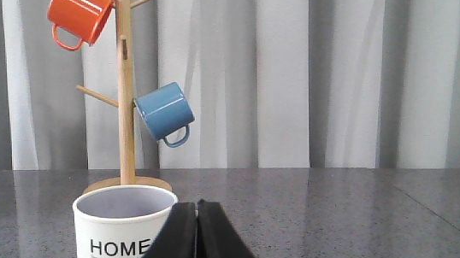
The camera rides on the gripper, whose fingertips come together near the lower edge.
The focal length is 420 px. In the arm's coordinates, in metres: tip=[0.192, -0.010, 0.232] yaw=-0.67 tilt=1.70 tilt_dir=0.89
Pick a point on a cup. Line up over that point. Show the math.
Cup: pixel (116, 253)
Where the gripper would land: below the image
Offset right in the image ≈ -0.059 m
Offset up in the image ≈ 0.141 m
Image right, in the arm's axes = (cos(yaw), sin(yaw)) = (cos(-0.67), sin(-0.67)) = (0.784, -0.621)
Image up, in the arm's axes = (-sin(yaw), cos(yaw)) = (0.621, 0.784)
Move = offset right × image right + offset up × image up = -0.059 × (0.784, -0.621) + 0.141 × (0.621, 0.784) = (0.041, 0.147) m
New position = tip + move = (0.192, -0.010) + (0.041, 0.147) = (0.233, 0.137) m
Distance to move = √(0.041² + 0.147²) = 0.153 m
Lined up already (within 0.02 m)? 0.153 ≥ 0.02, so no
